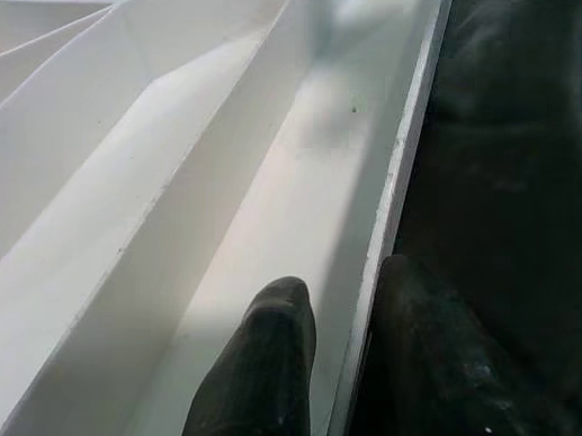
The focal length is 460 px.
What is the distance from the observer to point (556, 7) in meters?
0.204

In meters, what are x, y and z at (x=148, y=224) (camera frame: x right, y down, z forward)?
(-0.037, 0.002, 0.121)

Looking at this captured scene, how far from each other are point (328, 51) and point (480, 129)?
84mm

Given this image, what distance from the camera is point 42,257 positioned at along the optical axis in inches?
6.96

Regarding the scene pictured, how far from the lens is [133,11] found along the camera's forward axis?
0.219 metres

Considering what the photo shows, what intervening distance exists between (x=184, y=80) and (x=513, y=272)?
180mm

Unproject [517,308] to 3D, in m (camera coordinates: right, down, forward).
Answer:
(0.057, 0.023, 0.112)

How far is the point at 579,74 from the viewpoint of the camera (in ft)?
0.564

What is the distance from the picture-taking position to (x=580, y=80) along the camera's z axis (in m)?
0.170

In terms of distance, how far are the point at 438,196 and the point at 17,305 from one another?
150 millimetres

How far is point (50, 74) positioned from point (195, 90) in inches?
2.43

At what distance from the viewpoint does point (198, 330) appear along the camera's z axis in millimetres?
128

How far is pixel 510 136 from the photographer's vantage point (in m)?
0.156

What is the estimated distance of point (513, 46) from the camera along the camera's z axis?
0.627 feet

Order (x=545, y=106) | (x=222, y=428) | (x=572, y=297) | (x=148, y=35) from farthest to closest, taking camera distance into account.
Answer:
(x=148, y=35) → (x=545, y=106) → (x=572, y=297) → (x=222, y=428)

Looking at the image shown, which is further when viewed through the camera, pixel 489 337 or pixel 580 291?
pixel 580 291

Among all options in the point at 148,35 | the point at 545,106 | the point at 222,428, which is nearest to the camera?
the point at 222,428

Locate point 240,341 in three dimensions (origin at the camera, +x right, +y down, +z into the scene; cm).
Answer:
(-0.8, 1.9, 7.1)

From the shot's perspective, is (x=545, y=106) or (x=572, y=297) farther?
(x=545, y=106)

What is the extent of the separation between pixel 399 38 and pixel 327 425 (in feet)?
0.570

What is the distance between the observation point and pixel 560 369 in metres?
0.099

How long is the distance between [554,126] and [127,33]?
188mm

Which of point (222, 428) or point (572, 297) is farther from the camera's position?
point (572, 297)
